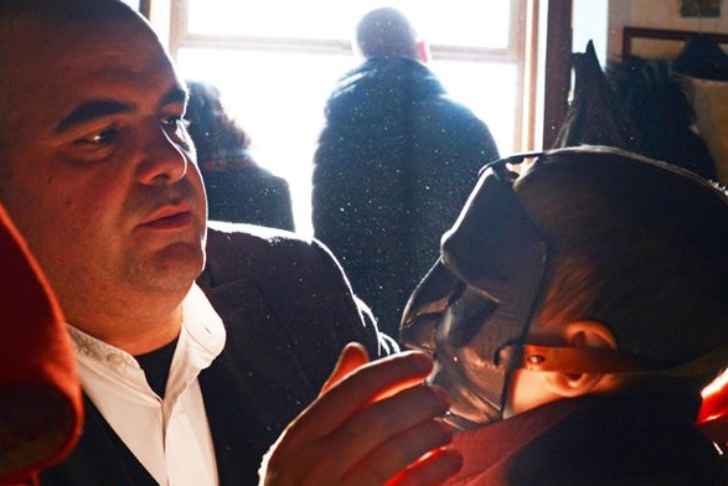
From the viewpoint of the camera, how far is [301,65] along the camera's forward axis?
3781 millimetres

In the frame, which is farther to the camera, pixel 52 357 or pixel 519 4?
pixel 519 4

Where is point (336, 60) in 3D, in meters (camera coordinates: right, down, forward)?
(-0.09, -0.57, 3.82)

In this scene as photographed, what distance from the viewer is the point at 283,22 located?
3807mm

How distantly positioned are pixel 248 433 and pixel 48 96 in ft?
1.46

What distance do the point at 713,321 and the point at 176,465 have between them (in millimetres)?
583

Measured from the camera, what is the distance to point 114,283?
4.33ft

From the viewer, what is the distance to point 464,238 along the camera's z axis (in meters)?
1.12

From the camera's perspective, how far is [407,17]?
2849 millimetres

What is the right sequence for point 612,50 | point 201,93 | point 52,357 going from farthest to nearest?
point 612,50 → point 201,93 → point 52,357

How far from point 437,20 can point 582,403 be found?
2925mm

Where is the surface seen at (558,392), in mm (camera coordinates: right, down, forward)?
(173, 134, 1085)

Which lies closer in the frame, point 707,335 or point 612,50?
point 707,335

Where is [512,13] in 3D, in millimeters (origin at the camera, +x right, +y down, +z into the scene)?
(449, -702, 3787)

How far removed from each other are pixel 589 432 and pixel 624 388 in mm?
64

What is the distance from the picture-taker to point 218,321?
1.48 m

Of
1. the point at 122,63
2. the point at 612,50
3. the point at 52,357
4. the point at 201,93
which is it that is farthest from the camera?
the point at 612,50

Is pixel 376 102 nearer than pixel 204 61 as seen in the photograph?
Yes

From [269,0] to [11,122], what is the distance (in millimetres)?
2546

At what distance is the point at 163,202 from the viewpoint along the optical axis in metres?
1.29

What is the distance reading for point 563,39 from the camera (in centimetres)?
336

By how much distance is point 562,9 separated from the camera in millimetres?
3354

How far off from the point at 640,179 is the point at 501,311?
0.17 m
